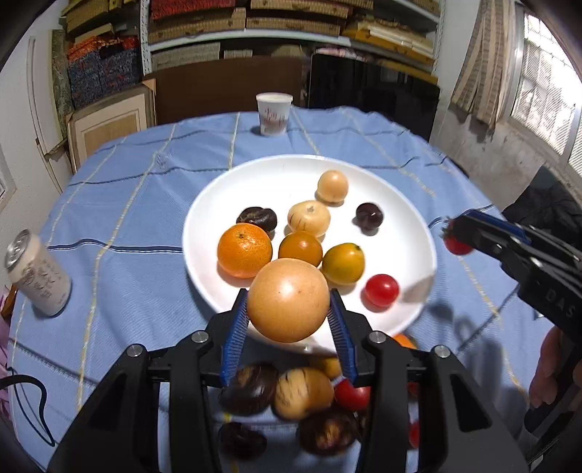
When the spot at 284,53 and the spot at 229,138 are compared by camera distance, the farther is the spot at 284,53.
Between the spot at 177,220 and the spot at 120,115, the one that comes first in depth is the spot at 177,220.
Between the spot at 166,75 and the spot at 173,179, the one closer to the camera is the spot at 173,179.
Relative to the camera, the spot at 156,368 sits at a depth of 0.06 meters.
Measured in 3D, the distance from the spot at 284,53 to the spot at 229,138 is 1.03 meters.
